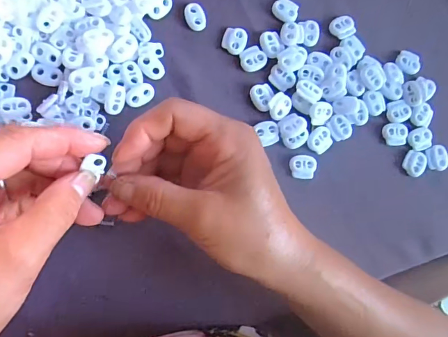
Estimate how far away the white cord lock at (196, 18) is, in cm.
33.3
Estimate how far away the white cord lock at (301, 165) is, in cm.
33.3
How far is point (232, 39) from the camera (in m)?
0.336
